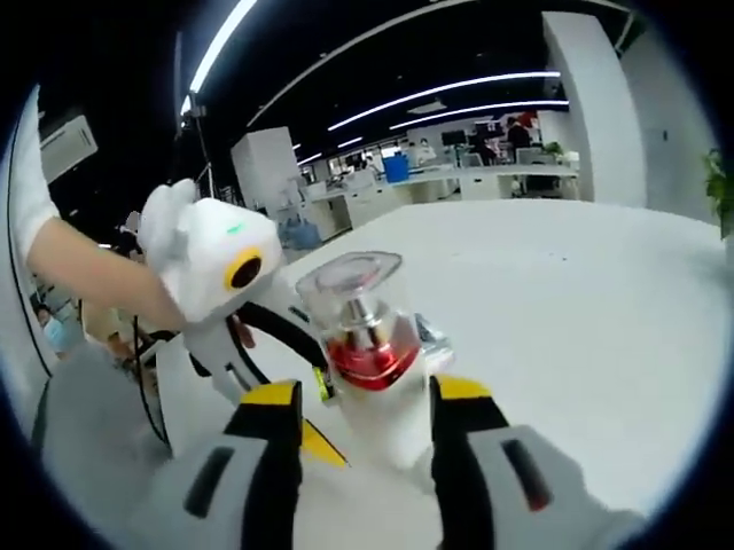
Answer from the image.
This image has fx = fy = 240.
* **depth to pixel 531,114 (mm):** 3434
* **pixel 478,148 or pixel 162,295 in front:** pixel 162,295
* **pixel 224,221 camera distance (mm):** 109
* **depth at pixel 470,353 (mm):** 235
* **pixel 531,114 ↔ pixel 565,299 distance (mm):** 5832
